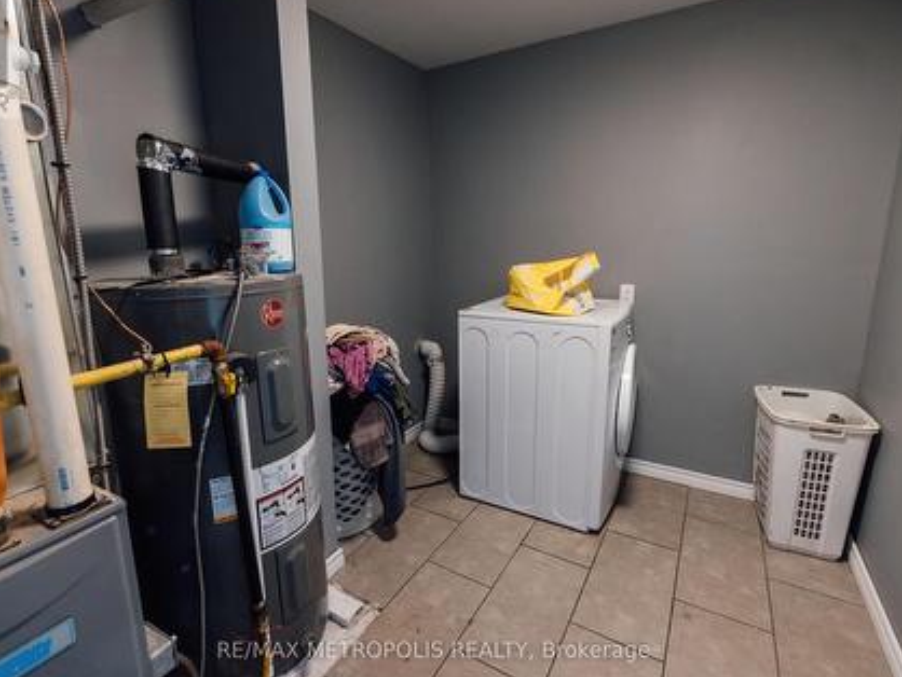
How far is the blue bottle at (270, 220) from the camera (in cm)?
123.8
